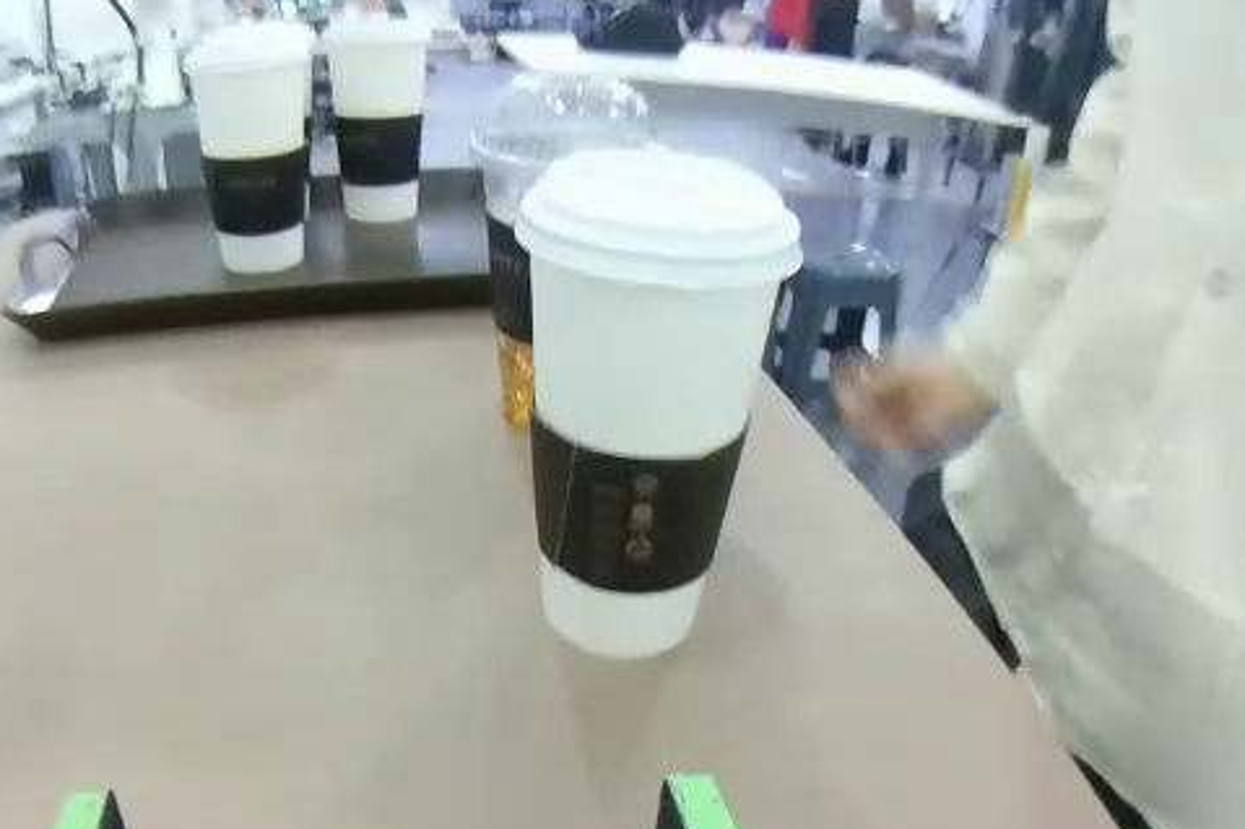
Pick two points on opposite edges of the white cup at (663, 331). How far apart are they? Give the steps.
Real size ≈ 18.2 cm
Endpoints: (653, 146), (682, 641)
Apparent size = √((682 - 653)² + (641 - 146)²) = 496 px
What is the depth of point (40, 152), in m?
2.160
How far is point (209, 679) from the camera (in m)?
0.335
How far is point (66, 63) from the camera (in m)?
2.294
